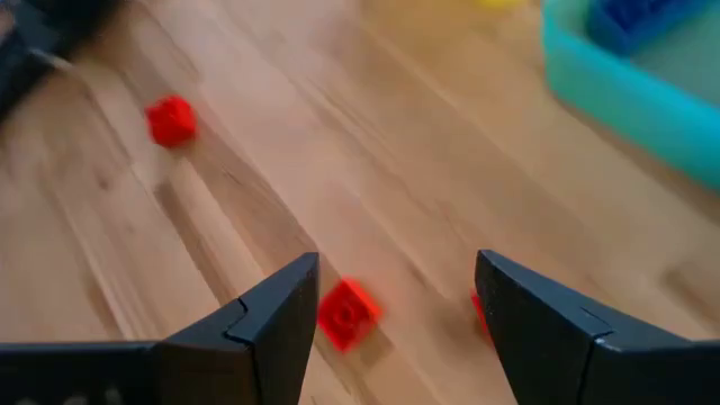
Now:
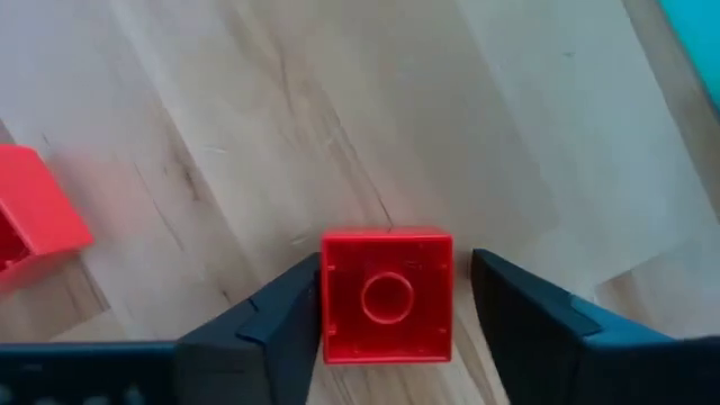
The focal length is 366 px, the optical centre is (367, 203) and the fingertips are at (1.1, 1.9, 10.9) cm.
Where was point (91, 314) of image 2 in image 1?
[388, 353]
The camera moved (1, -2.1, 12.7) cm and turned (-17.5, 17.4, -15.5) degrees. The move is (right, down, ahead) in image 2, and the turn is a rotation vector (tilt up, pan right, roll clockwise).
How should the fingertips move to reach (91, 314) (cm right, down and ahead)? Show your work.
Same point in image 1: (388, 353)
Lens distortion: small
Corrected for the turn = (388, 353) rotated by (17.5, -17.4, 15.5) degrees = (253, 223)
Shift in x = 253 − 91 = 162 px
Pixels from centre = 253 − 367 = -114 px
Depth = (focal length × move right − pixels from centre × move ahead) / shift = (366 × 1 − (-114) × 12.7) / 162 = (366 − (-1447.8)) / 162 = 1813.8 / 162 = 11.2 cm
Right of the camera ≈ -8.6 cm
Down from the camera ≈ 3.4 cm
Offset = (right, down, depth) − fingertips = (-8.6, 3.4, 11.2) − (1.1, 1.9, 10.9) = (-9.7, 1.5, 0.3) cm
Between the fingers? no
